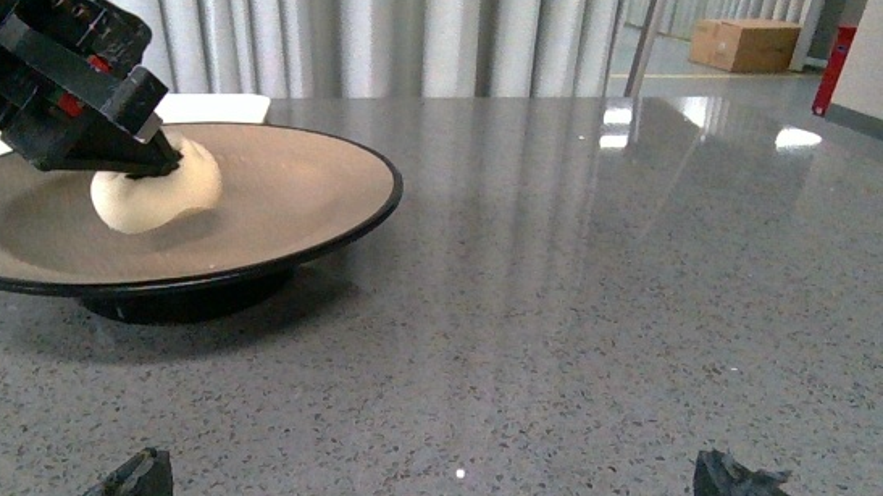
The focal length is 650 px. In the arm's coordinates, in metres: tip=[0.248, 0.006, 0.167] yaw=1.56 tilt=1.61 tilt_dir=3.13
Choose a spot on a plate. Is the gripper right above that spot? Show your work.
Plate: at (13, 226)
Going straight down, the gripper lands: below the image
Error right in the image ~ -0.184 m
Error up in the image ~ 0.221 m
Image right, in the arm's axes = (cos(yaw), sin(yaw)) = (cos(1.56), sin(1.56)) = (0.011, 1.000)
Image up, in the arm's axes = (-sin(yaw), cos(yaw)) = (-1.000, 0.011)
Move = error right * image right + error up * image up = -0.184 * (0.011, 1.000) + 0.221 * (-1.000, 0.011) = (-0.223, -0.182) m
Goal = tip + move = (0.248, 0.006) + (-0.223, -0.182) = (0.025, -0.176) m
Length of the move = sqrt((-0.223)**2 + (-0.182)**2) = 0.288 m
Lined up (within 0.02 m)? 0.288 >= 0.02, so no
